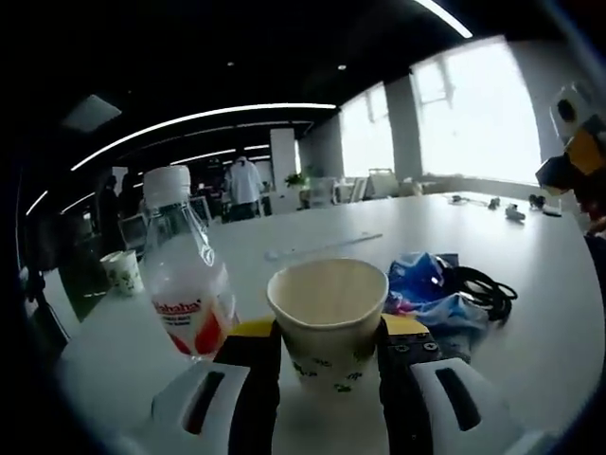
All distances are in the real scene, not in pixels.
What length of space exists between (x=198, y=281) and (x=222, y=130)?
5.648 meters

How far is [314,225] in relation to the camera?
2.268ft

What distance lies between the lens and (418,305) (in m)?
0.170

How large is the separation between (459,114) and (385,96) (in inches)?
54.85

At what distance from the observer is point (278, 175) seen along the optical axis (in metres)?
5.378

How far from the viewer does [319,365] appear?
0.083 meters

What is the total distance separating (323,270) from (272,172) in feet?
18.625

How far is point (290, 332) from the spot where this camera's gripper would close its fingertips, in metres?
0.043

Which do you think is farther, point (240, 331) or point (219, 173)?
point (219, 173)

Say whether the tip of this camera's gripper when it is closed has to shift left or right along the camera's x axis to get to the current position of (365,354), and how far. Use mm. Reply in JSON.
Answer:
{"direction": "right", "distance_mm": 24}

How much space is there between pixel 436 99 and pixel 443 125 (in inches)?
16.27

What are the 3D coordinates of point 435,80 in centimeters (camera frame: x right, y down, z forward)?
(151.6, -209.3, 182.0)

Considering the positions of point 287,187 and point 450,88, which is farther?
point 287,187

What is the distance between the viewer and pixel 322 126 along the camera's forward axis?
4.849 metres

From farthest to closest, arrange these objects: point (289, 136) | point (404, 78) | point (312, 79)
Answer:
point (289, 136) → point (312, 79) → point (404, 78)

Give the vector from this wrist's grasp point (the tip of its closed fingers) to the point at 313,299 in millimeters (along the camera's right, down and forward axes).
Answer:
(-4, -7, 5)

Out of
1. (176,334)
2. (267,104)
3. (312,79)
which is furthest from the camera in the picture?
(267,104)

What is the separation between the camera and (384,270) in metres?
0.326

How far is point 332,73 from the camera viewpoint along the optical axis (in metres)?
2.722

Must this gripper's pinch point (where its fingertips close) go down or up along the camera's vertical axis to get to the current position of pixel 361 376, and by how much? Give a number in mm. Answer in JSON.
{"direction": "down", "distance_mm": 31}

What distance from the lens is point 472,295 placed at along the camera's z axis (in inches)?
6.90

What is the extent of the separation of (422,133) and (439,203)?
2.017 meters

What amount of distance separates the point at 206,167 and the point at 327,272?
3.460m

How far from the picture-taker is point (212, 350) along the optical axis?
9.4 centimetres

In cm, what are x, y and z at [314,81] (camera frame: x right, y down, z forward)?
(-17.1, -284.7, 296.2)

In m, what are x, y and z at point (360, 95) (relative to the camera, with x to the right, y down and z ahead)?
(0.734, -2.795, 3.322)

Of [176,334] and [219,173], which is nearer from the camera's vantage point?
[176,334]
